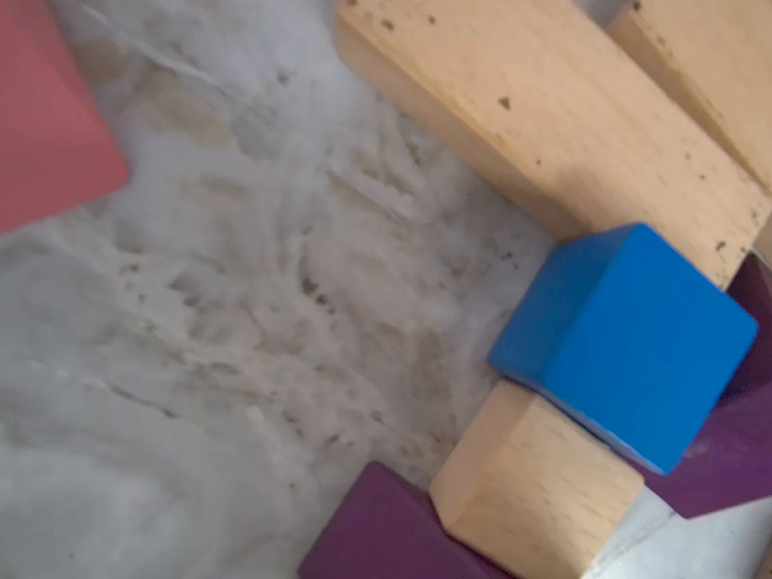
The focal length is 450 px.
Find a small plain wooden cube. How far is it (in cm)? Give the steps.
Position in the image: (534, 493)
Edges: (460, 442), (606, 540)
Size in pixels = sqrt((606 - 460)^2 + (540 - 442)^2) = 176 px
True size: about 3.1 cm
Distance from the camera = focal length * true size / size in pixels = 450 * 3.1 / 176 = 7.9 cm
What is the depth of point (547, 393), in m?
0.069
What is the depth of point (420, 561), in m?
0.077
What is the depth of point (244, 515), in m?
0.089
